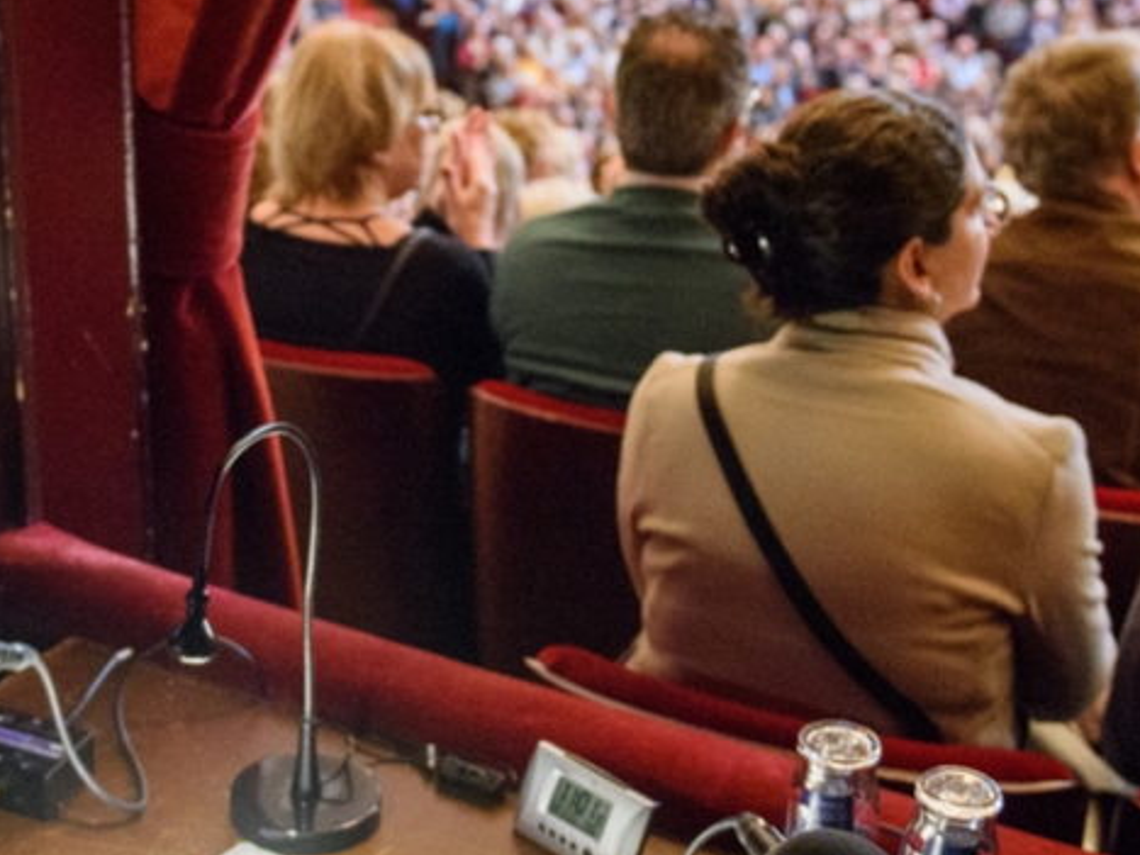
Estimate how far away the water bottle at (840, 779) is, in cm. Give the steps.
Edges: (834, 718), (835, 829)
True size ≈ 8.7 cm
Apparent size = √((835 − 834)² + (829 − 718)²) = 111 px
Focal length ≈ 2070 px
Distance = focal length × true size ÷ apparent size = 2070 × 8.7 ÷ 111 = 162.2 cm
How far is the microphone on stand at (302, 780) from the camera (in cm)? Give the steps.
Edges: (237, 439), (318, 854)
True size ≈ 38.3 cm
Apparent size = √((318 − 237)² + (854 − 439)²) = 423 px
Distance = focal length × true size ÷ apparent size = 2070 × 38.3 ÷ 423 = 187.4 cm
